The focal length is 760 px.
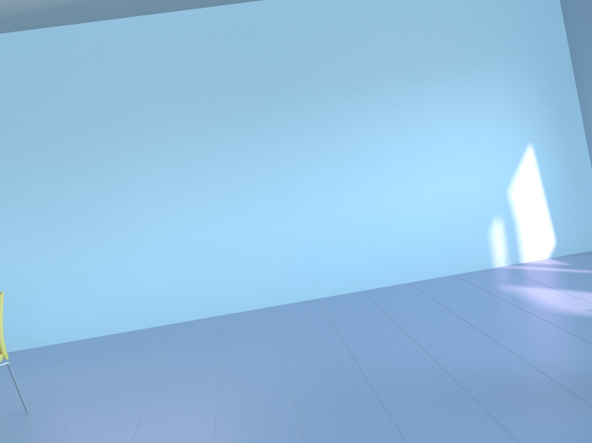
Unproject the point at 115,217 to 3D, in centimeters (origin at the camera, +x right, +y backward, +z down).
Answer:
(-144, -618, -3)

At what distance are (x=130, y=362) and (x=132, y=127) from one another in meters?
1.96

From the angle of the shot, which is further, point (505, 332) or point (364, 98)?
point (364, 98)

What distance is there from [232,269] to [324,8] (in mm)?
2306

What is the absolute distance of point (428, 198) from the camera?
624 centimetres

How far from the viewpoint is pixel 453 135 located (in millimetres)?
6286

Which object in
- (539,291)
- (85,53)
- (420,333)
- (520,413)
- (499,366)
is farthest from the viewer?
(85,53)

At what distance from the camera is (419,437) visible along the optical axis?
3012mm

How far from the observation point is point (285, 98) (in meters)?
6.22

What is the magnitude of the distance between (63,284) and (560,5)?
479cm

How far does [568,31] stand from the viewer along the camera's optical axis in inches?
250

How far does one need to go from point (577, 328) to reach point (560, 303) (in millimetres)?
619

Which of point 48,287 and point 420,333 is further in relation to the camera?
point 48,287

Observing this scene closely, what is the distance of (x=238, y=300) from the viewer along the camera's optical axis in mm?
6258

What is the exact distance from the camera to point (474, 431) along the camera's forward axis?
2.97 metres

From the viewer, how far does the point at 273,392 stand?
395 centimetres

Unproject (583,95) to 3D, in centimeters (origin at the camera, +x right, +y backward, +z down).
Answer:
(244, -628, -107)

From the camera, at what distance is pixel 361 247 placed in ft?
20.5

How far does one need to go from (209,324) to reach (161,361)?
0.97 m

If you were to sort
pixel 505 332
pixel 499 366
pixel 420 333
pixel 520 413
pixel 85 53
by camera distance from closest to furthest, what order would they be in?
pixel 520 413
pixel 499 366
pixel 505 332
pixel 420 333
pixel 85 53

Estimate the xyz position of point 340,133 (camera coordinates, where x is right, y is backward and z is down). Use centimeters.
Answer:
(37, -623, -73)

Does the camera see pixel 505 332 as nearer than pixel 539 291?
Yes

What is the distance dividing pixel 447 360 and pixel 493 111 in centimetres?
303
